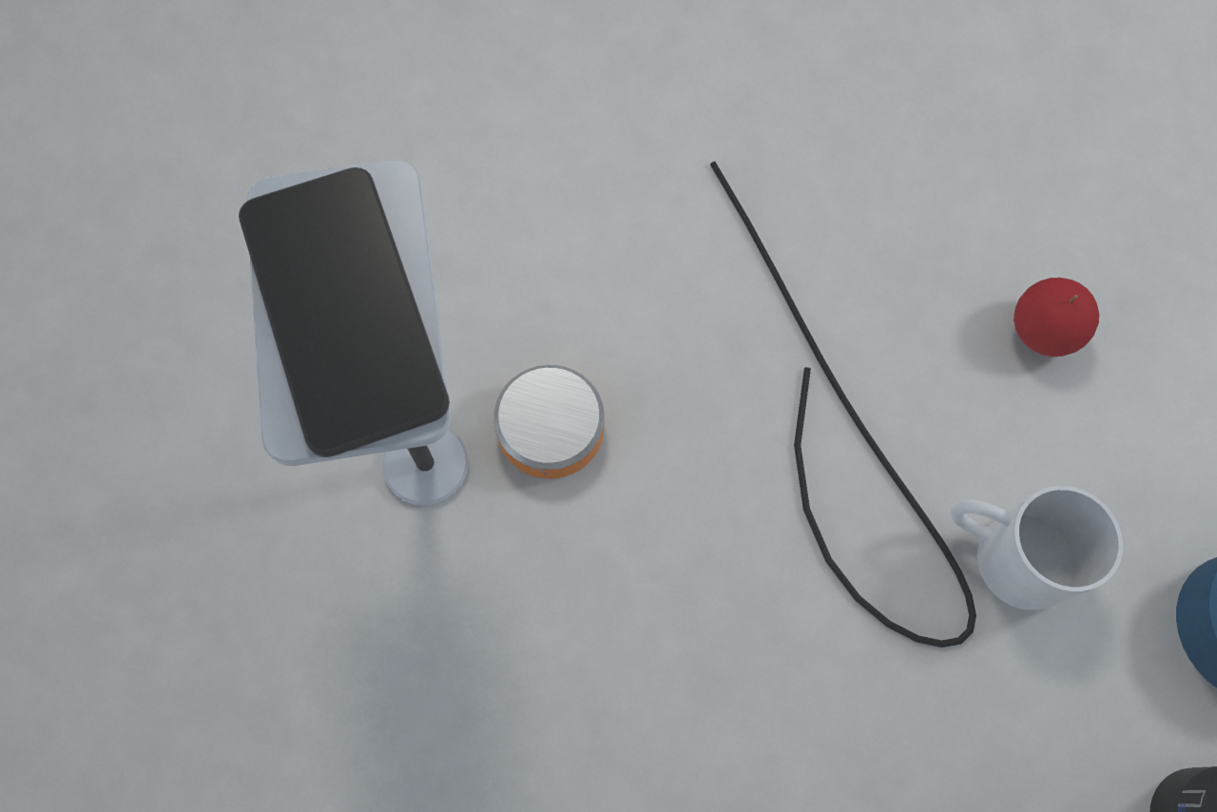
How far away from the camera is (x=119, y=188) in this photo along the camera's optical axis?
944mm

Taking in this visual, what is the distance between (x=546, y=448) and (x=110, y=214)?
0.435 m

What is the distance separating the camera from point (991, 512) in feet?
2.572

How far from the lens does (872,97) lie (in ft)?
3.226

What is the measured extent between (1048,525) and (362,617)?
0.528m

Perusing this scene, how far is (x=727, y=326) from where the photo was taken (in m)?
0.907

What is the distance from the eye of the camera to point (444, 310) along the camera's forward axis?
0.909 meters

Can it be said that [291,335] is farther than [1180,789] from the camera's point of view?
No

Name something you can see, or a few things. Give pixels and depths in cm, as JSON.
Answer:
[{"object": "phone", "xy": [342, 312], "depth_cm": 56.9}]

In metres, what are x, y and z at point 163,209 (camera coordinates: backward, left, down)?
(-0.937, 0.379, -0.167)

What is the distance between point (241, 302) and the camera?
909mm

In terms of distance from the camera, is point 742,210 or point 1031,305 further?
point 742,210

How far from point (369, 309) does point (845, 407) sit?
0.444 metres

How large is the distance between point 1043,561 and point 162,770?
668mm

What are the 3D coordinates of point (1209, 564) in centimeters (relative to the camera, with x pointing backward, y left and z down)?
(-82.2, -44.9, 11.8)

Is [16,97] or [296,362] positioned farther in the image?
[16,97]

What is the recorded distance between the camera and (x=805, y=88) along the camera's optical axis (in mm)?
985

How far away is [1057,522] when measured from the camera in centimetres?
83.9
